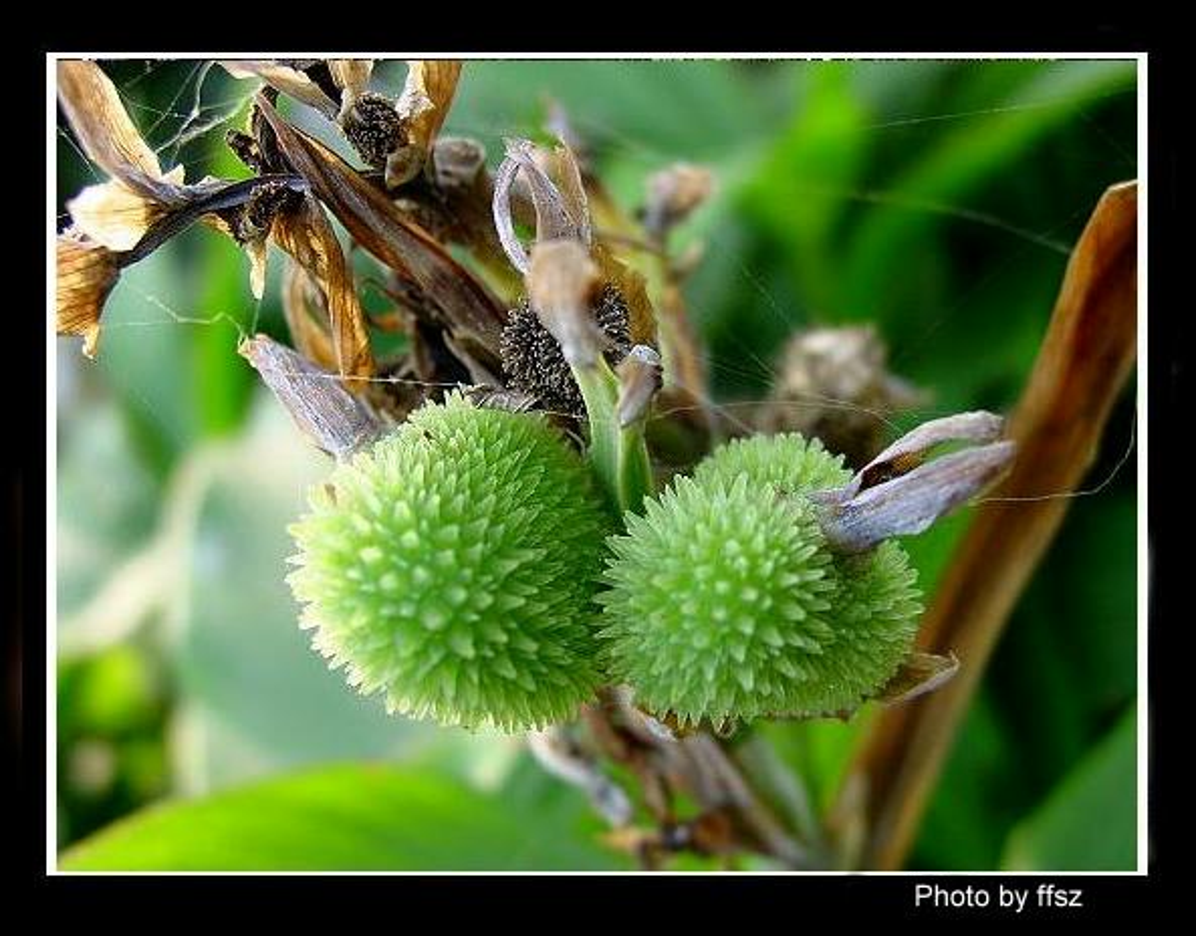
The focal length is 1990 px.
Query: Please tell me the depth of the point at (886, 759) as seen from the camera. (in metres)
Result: 0.209 m.
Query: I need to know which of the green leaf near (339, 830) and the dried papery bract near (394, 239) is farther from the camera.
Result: The green leaf.
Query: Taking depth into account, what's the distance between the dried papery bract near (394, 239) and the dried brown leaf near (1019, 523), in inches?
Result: 2.9 in.
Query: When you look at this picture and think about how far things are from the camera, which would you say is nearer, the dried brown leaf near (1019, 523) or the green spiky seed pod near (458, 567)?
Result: The green spiky seed pod.
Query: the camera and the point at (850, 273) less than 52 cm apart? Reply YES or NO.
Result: YES.
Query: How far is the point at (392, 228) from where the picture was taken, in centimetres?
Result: 16.5 cm.
